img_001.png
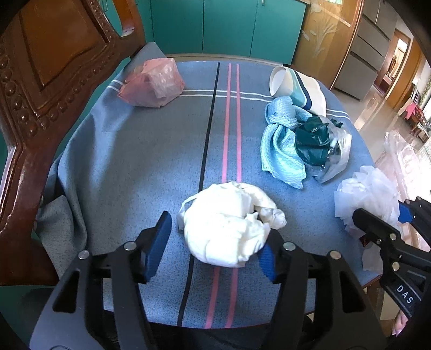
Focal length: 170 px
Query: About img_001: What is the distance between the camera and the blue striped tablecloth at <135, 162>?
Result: About 0.164 m.
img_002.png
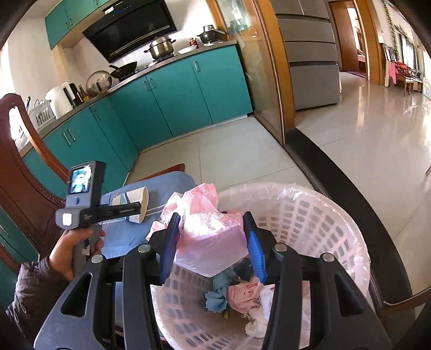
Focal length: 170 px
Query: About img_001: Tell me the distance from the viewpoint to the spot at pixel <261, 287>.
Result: About 0.103 m.
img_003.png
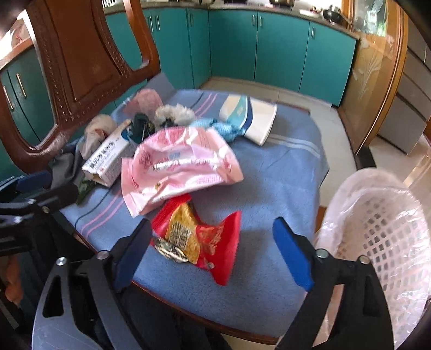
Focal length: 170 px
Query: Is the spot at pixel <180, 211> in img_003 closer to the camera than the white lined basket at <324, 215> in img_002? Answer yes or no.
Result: Yes.
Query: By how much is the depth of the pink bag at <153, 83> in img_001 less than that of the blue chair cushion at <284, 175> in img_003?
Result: 0.028 m.
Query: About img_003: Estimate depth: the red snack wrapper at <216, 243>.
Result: About 0.141 m.
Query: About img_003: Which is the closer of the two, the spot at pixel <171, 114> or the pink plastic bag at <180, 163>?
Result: The pink plastic bag at <180, 163>.
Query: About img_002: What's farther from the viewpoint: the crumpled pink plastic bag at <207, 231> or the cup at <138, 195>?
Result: The cup.
